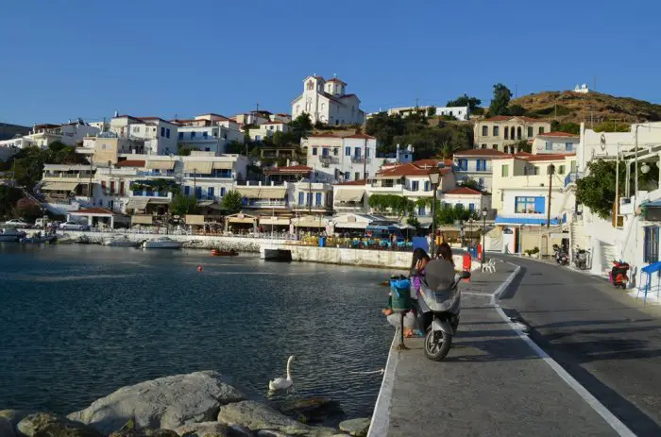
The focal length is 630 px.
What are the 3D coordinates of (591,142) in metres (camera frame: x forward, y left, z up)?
(43.16, -17.78, 5.14)

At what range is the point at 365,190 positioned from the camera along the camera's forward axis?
72.6 m

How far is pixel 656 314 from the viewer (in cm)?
1645

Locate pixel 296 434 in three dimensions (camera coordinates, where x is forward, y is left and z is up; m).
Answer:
(8.85, 0.48, -3.02)

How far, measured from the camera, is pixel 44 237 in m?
74.9

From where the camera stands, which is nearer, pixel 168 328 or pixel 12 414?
pixel 12 414

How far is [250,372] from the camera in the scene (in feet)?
47.1

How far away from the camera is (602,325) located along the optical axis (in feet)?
47.6

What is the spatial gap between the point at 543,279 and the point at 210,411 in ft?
68.0

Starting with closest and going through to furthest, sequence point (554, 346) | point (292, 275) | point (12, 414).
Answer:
1. point (12, 414)
2. point (554, 346)
3. point (292, 275)

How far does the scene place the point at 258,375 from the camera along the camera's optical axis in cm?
1409

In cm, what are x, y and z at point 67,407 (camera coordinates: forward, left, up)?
(1171, 486, -349)

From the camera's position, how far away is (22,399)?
12.2 meters

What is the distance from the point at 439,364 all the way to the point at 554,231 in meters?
41.3

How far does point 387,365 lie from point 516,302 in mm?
10492

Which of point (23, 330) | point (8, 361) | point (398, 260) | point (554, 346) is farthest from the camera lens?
point (398, 260)

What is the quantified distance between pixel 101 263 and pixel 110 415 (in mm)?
42426

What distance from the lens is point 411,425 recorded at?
6.60 meters

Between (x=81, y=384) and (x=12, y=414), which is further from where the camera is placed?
(x=81, y=384)

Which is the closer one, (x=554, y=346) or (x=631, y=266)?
(x=554, y=346)

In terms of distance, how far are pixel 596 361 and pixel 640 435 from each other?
4028 mm

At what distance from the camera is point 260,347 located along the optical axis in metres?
17.2

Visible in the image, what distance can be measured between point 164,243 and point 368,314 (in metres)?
51.9
